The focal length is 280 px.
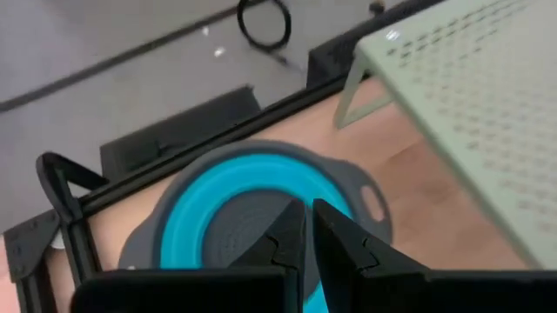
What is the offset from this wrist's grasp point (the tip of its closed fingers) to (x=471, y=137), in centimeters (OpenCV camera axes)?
(12.4, -3.5, 8.7)

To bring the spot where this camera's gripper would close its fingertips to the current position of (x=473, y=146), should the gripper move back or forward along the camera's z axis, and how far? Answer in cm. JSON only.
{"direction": "forward", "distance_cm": 8.5}

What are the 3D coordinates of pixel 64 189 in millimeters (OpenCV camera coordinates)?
(-248, 34, 320)

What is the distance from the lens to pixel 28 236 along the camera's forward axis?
1.000ft

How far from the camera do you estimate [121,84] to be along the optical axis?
54.76 inches

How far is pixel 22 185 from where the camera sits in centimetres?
122.2

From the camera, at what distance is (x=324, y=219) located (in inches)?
3.38

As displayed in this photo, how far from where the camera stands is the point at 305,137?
14.49 inches

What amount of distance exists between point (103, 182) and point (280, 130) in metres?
0.242

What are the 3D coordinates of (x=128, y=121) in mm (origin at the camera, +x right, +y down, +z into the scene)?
(-715, -181, 1315)

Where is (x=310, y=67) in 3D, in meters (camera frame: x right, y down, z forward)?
(0.084, -0.262, 0.797)

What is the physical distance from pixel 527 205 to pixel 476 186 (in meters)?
0.031

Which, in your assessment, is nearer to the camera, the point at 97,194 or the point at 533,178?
the point at 533,178

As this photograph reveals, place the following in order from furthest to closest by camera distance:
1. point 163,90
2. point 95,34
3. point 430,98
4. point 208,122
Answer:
point 95,34 > point 163,90 > point 208,122 > point 430,98

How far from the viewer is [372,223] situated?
0.806 ft

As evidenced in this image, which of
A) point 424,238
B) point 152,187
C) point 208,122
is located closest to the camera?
point 424,238

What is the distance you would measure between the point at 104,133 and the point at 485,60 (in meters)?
1.455

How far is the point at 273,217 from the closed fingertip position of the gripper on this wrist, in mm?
224

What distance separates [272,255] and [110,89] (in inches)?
63.27

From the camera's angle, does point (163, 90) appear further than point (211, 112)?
Yes

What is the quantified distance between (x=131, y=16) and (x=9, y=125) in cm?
81.5

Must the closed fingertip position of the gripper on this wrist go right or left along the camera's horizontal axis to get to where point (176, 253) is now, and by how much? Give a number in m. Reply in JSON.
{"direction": "left", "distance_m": 0.112}

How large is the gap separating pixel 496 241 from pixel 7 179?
1720 mm

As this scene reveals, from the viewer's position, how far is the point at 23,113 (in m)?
1.350

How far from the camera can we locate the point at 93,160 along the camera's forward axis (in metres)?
1.250

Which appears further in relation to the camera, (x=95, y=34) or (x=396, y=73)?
(x=95, y=34)

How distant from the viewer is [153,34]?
1.502 m
